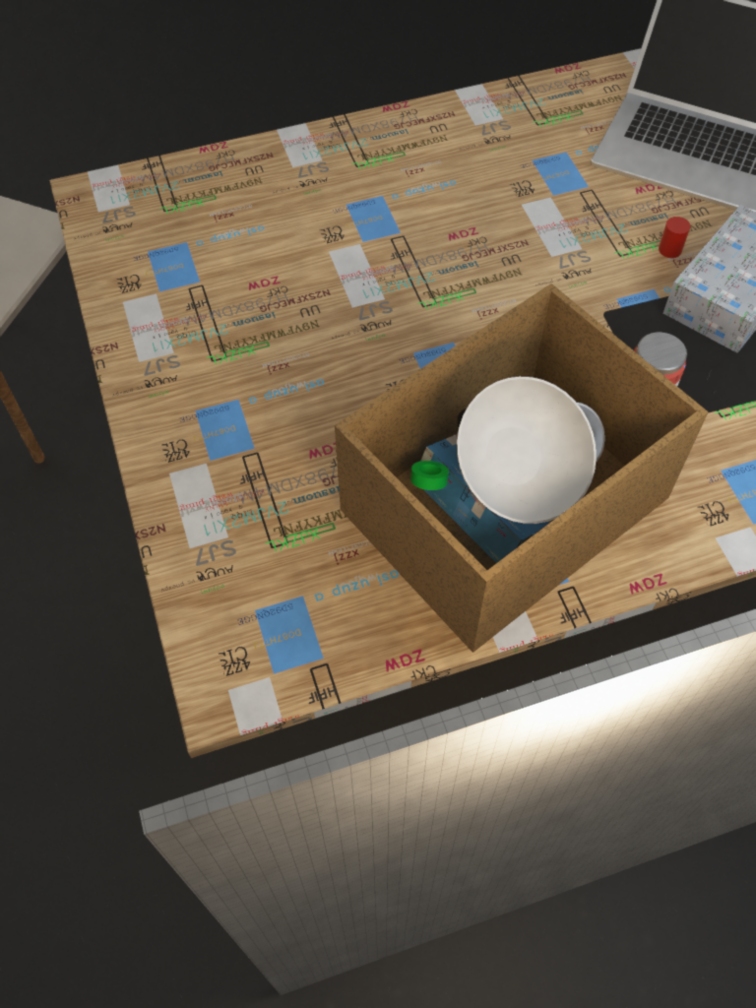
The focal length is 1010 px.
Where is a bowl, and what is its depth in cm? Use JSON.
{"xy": [526, 450], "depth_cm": 140.0}
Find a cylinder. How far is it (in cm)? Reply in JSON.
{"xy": [674, 237], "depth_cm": 176.0}
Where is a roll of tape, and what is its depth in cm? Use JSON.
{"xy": [429, 475], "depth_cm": 143.7}
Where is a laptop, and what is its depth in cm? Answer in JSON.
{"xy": [691, 104], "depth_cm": 198.4}
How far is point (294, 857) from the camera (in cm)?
107.1
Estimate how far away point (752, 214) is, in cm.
174.6
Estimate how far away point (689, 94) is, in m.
1.98
